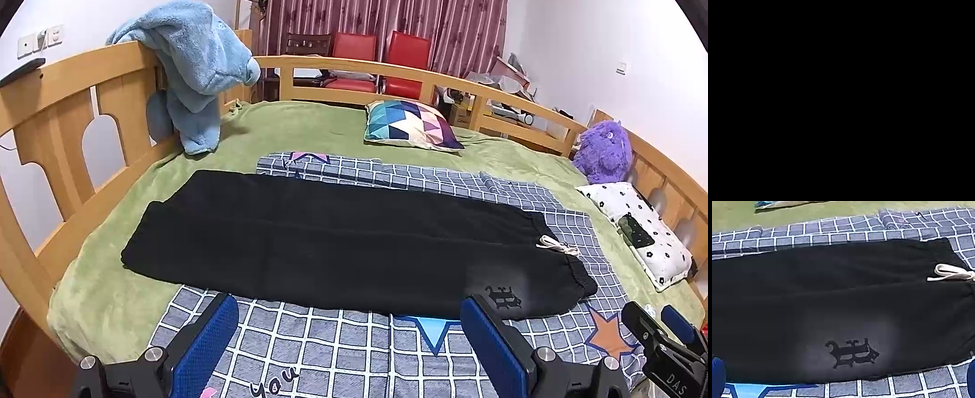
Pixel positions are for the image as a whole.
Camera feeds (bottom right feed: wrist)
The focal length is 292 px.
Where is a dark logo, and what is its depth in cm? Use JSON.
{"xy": [852, 352], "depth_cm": 40.6}
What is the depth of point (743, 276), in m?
0.585
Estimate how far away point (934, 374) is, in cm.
37.3
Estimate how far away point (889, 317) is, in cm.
44.6
